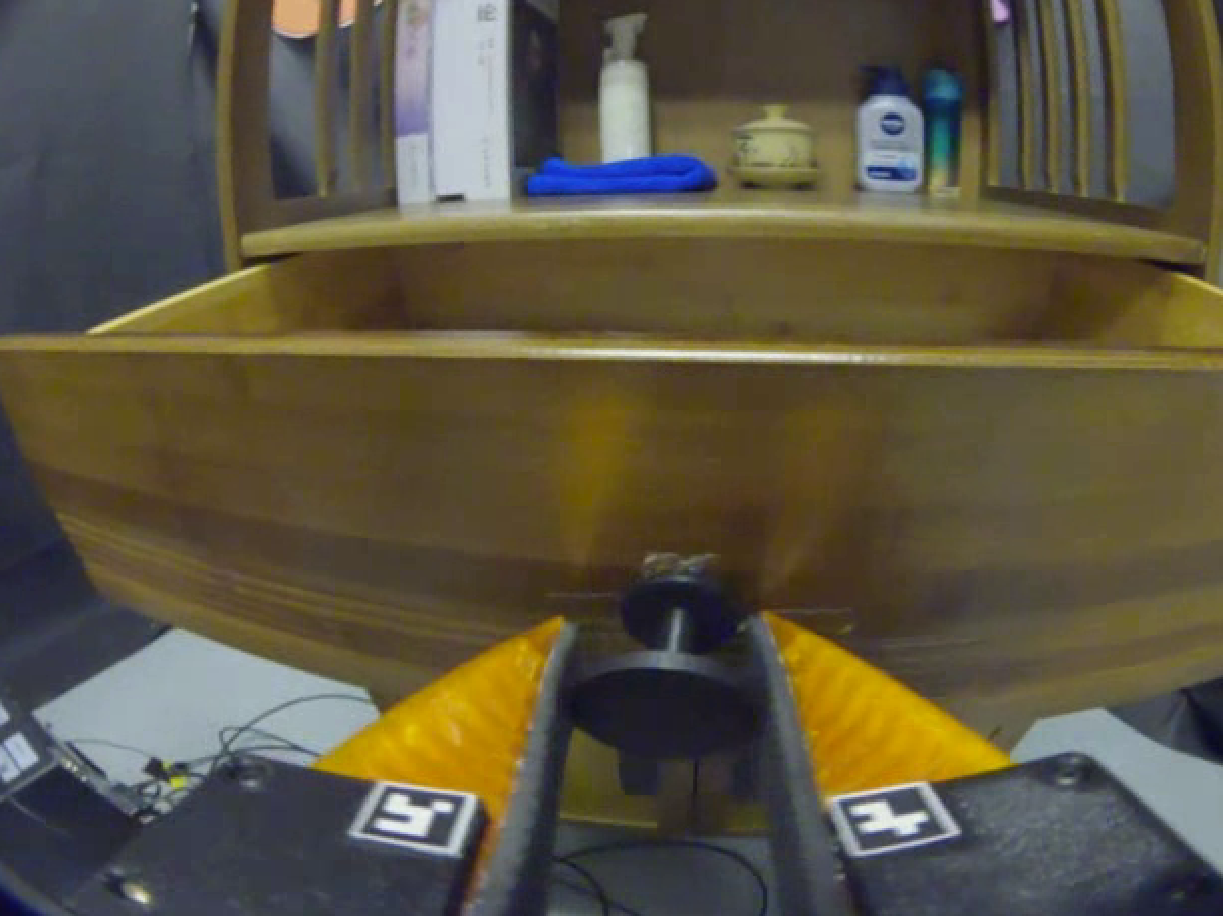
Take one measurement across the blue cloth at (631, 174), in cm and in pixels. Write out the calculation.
Physical size ≈ 14.2 cm
Opposite edges: (528, 176), (711, 173)
Apparent size = √((711 - 528)² + (176 - 173)²) = 183 px
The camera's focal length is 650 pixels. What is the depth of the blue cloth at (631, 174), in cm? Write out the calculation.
Distance = focal length · physical size / apparent size = 650 · 14.2 / 183 = 50.4 cm
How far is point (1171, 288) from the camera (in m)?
0.252
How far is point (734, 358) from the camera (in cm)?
12.4
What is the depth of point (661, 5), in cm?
54.9
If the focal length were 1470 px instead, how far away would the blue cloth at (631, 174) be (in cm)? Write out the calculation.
Distance = focal length · physical size / apparent size = 1470 · 14.2 / 183 = 114.1 cm
